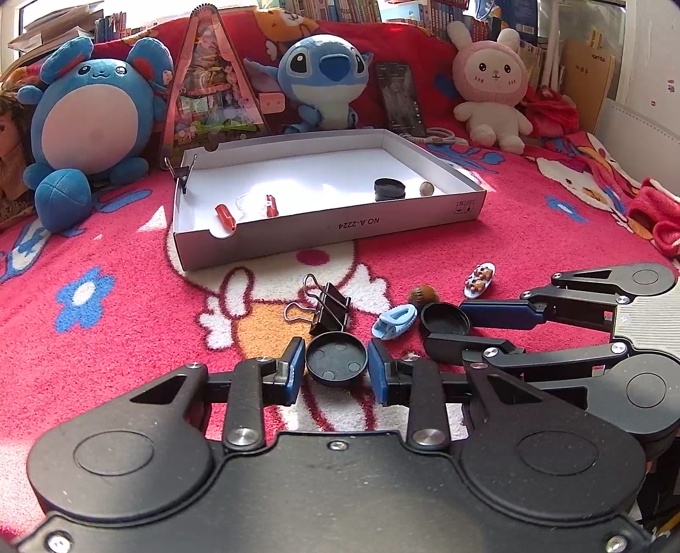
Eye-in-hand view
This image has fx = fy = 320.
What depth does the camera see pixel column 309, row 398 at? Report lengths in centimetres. roughly 15.6 cm
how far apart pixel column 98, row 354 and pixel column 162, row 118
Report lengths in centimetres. roughly 36.6 cm
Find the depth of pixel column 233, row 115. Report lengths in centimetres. roughly 41.5 cm
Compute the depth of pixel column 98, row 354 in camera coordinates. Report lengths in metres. roughly 0.159 m
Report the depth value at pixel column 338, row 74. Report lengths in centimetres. roughly 40.9 cm
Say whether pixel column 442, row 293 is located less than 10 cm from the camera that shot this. no
